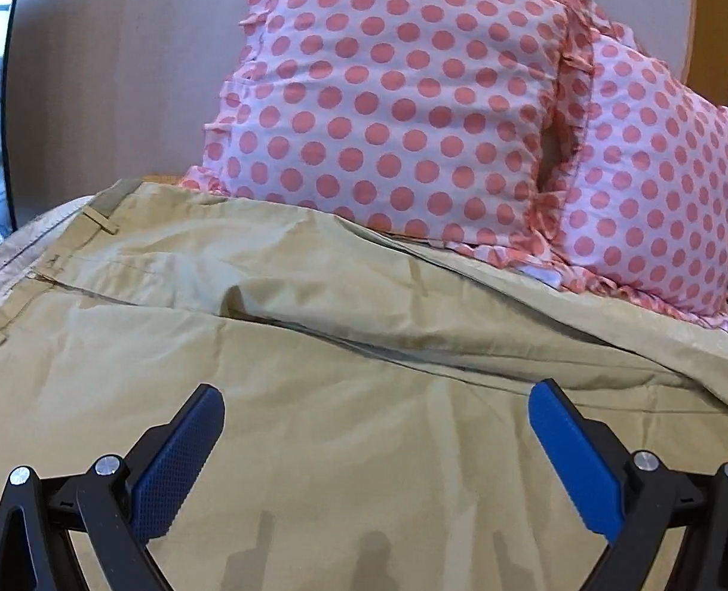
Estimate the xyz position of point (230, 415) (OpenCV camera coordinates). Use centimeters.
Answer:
(-7.1, 6.4, 18.0)

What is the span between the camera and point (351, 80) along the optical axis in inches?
13.83

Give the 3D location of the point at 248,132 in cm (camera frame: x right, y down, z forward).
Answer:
(-13.3, -18.3, 37.4)

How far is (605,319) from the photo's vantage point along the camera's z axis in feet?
0.970

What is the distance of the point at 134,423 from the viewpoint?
0.525ft

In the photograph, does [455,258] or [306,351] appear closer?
[306,351]

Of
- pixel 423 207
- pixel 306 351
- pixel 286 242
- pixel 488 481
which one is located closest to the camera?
pixel 488 481

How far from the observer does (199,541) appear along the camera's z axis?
0.400 feet

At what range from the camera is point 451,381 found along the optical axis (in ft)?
0.754

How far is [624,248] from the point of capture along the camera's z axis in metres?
0.379

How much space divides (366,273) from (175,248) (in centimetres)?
17.2

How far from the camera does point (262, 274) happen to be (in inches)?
9.75

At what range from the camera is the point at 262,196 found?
404mm

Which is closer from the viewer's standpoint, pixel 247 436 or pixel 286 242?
pixel 247 436

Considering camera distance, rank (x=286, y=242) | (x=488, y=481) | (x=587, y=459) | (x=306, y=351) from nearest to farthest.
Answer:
(x=587, y=459) < (x=488, y=481) < (x=306, y=351) < (x=286, y=242)

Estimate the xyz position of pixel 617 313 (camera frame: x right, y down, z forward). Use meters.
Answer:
(0.269, 0.022, 0.326)

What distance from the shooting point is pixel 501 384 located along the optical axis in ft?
0.763

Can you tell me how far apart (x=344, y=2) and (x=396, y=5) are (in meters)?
0.061

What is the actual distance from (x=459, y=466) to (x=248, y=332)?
0.151 metres

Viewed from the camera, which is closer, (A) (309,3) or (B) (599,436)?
(B) (599,436)

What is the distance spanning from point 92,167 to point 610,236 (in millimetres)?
825

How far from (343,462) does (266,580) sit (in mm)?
72

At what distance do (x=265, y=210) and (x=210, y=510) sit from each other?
0.314 meters
